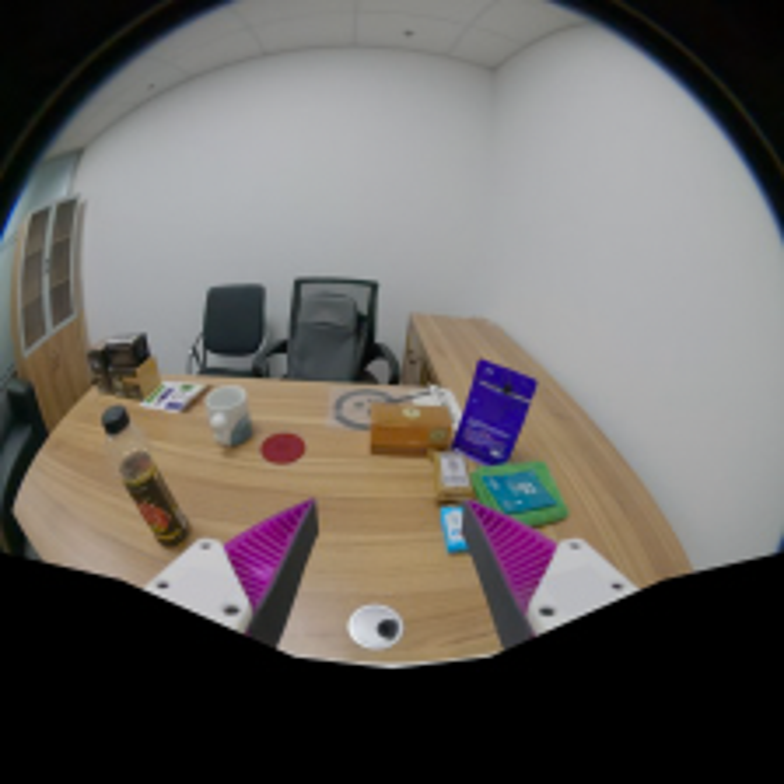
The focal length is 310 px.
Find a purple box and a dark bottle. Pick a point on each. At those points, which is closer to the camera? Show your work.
Purple box: at (498, 407), depth ≈ 55.9 cm
Dark bottle: at (148, 495), depth ≈ 27.6 cm
Compare the depths: 27.6 < 55.9
Closer: dark bottle
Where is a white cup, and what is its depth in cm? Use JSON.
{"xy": [232, 418], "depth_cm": 51.7}
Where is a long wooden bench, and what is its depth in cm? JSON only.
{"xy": [351, 526], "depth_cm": 43.4}
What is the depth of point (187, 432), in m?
0.554
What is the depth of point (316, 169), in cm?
136.6
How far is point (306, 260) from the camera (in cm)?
164.4
